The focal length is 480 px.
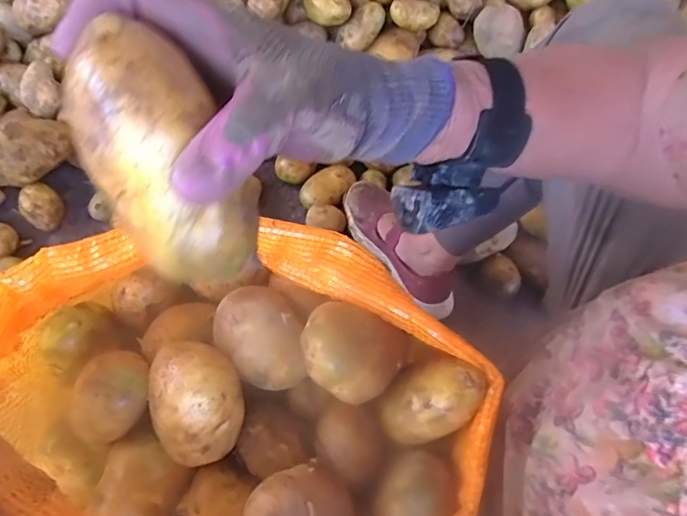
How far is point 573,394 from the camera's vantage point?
0.281m

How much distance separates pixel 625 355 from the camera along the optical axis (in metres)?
0.251

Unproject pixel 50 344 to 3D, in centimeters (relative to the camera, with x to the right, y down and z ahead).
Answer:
(-21.8, 6.5, 34.0)

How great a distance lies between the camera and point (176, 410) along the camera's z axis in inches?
11.37

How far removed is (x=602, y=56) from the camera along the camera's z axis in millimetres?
294

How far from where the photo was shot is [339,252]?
0.344 m

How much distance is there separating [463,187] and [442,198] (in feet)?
0.063

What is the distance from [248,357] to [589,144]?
0.817ft

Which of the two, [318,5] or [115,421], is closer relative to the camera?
[115,421]

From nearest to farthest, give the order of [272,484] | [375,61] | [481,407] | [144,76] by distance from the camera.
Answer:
[144,76]
[375,61]
[272,484]
[481,407]

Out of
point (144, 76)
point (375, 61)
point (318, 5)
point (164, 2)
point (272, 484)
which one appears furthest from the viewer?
point (318, 5)

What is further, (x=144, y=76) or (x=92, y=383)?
(x=92, y=383)

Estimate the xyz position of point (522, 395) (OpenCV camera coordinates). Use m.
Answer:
(0.122, 0.095, 0.341)

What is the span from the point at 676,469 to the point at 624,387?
3.8 cm

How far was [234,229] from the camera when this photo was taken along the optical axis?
205 mm

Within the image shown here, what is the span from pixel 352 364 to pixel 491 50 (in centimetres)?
67.3

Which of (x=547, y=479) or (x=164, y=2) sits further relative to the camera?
(x=547, y=479)

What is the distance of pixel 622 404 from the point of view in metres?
0.241

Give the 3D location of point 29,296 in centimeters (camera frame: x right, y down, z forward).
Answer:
(-20.5, 2.5, 29.7)

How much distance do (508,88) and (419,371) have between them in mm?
189

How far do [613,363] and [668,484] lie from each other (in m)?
0.060

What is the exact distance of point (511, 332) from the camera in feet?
2.566

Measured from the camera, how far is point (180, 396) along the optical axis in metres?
0.288
